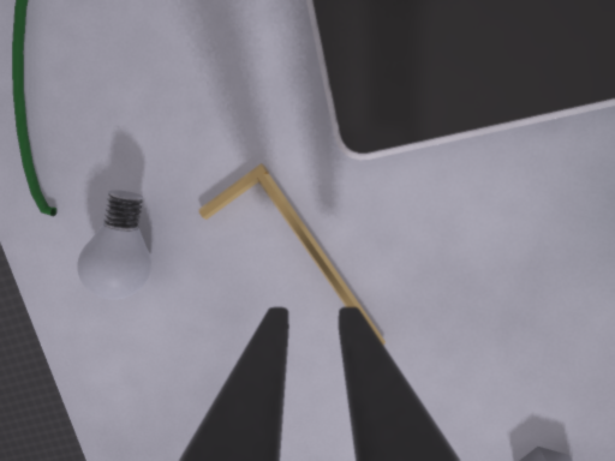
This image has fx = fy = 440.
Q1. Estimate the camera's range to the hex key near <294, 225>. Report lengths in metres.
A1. 0.155 m

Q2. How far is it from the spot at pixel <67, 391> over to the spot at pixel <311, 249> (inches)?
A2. 4.9 in

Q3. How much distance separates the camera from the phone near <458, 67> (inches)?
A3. 5.3 in

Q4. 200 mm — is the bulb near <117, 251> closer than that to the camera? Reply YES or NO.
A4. YES

